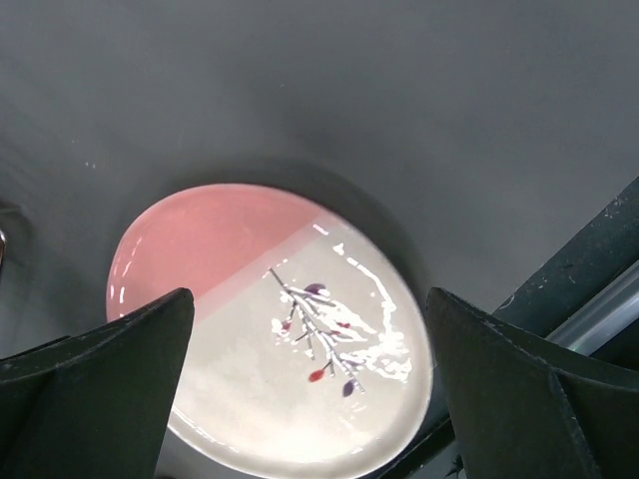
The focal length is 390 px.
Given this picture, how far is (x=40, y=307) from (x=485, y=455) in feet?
1.06

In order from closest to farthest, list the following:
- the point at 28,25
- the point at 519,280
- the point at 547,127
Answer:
the point at 547,127, the point at 519,280, the point at 28,25

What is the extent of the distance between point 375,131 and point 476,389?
0.13 meters

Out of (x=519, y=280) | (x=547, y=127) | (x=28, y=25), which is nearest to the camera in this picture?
(x=547, y=127)

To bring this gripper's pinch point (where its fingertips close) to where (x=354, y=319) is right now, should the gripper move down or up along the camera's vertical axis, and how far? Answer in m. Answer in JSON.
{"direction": "down", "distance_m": 0.023}

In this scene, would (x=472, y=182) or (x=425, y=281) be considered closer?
(x=472, y=182)

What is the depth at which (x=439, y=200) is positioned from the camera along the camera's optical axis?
0.626ft

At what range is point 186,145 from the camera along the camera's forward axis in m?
0.22

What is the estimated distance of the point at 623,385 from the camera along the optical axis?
0.06 meters

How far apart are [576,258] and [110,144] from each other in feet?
0.87

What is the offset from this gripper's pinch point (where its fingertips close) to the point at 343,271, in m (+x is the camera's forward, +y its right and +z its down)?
(0.063, 0.017, -0.004)

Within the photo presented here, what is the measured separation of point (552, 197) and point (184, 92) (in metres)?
0.19

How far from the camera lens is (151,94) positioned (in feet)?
0.69

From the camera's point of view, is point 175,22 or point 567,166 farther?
point 175,22

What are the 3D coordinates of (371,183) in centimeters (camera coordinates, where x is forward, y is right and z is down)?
(19.7, 2.6, -3.0)

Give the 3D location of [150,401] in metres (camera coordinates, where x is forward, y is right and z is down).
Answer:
(0.111, -0.048, 0.045)

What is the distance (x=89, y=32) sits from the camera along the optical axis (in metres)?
0.21

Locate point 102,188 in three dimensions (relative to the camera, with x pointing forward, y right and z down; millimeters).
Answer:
(242, -135, -34)

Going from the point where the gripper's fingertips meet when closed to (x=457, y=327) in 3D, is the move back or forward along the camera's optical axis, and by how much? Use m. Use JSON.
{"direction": "back", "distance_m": 0.032}

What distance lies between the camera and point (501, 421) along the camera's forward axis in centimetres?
9.0

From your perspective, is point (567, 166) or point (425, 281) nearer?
point (567, 166)

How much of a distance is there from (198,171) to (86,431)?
0.532 ft

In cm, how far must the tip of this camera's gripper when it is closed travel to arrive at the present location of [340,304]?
7.3

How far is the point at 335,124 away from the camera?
0.629ft

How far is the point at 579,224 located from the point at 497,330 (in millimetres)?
111

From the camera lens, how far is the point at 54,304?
0.950 ft

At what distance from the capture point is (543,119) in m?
0.17
